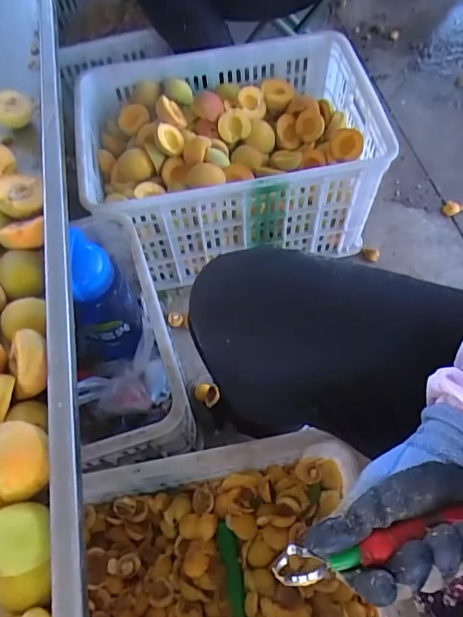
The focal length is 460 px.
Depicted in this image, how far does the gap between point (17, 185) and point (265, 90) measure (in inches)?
24.04

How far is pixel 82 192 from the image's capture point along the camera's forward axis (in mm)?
726

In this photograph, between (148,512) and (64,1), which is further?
(64,1)

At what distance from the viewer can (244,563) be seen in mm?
545

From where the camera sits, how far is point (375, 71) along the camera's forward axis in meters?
1.354

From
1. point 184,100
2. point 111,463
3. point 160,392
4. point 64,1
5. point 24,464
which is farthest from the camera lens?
point 64,1

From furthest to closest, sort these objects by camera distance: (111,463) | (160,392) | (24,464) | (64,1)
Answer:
(64,1)
(160,392)
(111,463)
(24,464)

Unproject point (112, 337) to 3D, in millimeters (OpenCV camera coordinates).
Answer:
(-206, 50, 789)

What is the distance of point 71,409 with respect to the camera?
0.390 m

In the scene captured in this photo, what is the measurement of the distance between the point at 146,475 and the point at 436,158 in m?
1.044

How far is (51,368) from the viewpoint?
40.2 cm

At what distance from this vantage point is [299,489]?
0.577 metres

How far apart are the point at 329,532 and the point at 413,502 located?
0.192 ft

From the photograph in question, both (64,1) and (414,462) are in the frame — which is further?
(64,1)

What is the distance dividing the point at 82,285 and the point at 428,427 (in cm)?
50.3

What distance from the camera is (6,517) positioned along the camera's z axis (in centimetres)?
35.5

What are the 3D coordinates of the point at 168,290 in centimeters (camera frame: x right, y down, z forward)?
(-13.2, -3.7, 96.3)

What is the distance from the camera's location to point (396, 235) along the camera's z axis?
1.014 meters

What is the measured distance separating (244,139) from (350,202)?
0.255 metres

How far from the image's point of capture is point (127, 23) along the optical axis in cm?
105.5

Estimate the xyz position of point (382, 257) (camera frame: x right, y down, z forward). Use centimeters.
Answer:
(32.5, -11.0, 98.4)

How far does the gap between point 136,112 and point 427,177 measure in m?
0.713

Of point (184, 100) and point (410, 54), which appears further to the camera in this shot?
point (410, 54)
